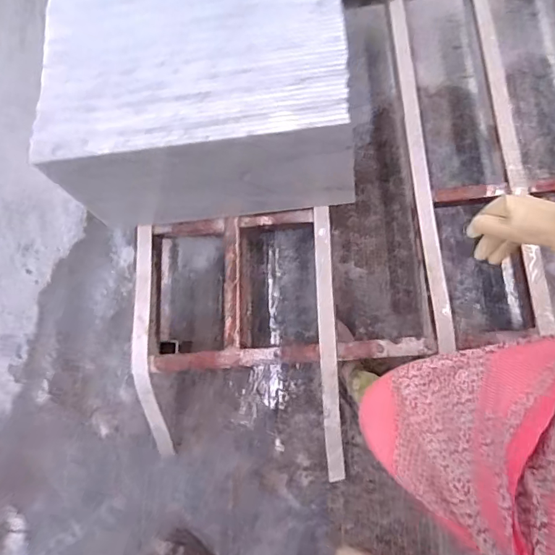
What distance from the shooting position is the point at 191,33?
821 mm

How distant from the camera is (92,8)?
85.2 centimetres

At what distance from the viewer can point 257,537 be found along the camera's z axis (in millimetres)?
1067

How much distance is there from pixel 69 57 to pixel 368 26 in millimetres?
915

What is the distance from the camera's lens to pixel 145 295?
1.079 meters

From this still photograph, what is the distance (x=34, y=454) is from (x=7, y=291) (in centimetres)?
42.9

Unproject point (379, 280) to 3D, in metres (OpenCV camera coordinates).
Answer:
(0.281, 0.000, 1.192)

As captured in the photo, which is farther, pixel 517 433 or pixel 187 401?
pixel 187 401

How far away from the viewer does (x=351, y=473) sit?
109.2cm

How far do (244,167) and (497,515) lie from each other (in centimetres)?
68.8

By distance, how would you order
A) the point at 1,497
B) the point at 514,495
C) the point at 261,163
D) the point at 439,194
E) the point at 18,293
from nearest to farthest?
the point at 514,495 < the point at 261,163 < the point at 439,194 < the point at 1,497 < the point at 18,293

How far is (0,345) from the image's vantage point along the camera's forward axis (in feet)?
4.106

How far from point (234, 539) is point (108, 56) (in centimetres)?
105.6

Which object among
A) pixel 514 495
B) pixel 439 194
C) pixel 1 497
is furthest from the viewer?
pixel 1 497

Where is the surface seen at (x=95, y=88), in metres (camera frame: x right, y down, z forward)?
(-0.355, -0.376, 0.844)

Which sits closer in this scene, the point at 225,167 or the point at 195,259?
the point at 225,167

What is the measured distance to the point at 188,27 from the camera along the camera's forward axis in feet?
2.706

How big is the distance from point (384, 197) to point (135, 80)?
0.724m

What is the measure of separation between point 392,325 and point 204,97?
73.0 centimetres

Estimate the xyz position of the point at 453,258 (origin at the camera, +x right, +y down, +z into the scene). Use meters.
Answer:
(0.480, -0.060, 1.167)

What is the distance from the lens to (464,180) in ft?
3.955

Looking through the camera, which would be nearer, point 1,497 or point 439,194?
point 439,194

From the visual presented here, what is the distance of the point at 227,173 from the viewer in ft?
2.973
